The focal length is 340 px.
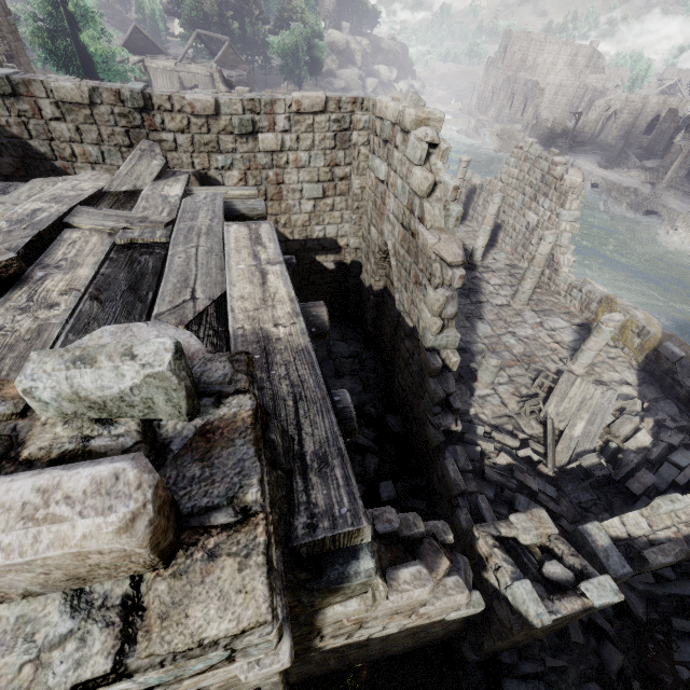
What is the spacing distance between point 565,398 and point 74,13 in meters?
47.7

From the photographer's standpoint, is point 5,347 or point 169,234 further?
point 169,234

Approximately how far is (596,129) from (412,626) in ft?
225

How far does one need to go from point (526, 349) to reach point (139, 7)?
326 feet

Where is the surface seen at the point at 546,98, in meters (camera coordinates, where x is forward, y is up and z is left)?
(65.75, 46.95, -38.32)

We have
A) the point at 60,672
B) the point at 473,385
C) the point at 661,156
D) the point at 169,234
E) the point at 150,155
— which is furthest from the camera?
the point at 661,156

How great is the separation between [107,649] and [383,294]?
32.0ft

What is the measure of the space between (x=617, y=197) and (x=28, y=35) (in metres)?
56.2

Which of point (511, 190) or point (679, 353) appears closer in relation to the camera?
point (679, 353)

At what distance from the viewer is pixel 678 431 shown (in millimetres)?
9766

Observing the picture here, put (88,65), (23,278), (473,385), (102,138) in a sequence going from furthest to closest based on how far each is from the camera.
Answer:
(88,65) → (473,385) → (102,138) → (23,278)

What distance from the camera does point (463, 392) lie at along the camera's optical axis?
10.8 m

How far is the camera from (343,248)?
1140cm

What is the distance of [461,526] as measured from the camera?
6.42 metres

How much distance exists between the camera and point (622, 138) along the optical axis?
52781 mm

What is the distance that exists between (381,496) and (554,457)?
16.6 feet

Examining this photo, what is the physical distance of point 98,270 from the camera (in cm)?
394

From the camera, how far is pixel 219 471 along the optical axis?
4.58 feet

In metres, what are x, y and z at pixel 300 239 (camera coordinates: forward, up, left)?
(10.83, 3.30, 1.40)

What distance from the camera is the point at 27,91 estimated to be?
23.7ft

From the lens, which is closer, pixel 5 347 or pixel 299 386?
pixel 299 386

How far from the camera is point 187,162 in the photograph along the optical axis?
28.6 ft

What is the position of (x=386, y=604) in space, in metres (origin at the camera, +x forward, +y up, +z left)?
(2.91, -2.19, -0.35)
